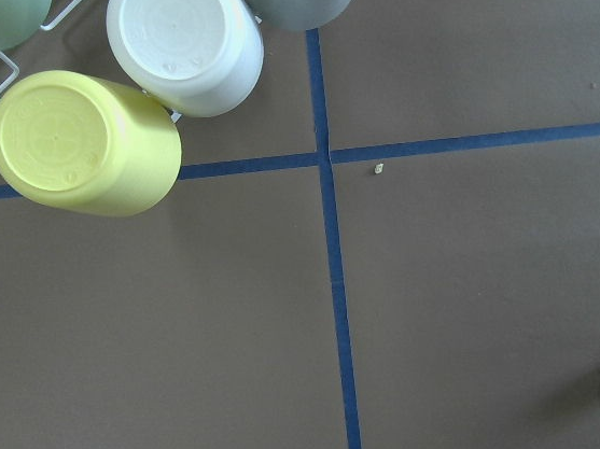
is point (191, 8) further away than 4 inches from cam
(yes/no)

yes

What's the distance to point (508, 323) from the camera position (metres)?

Depth: 0.378 metres.

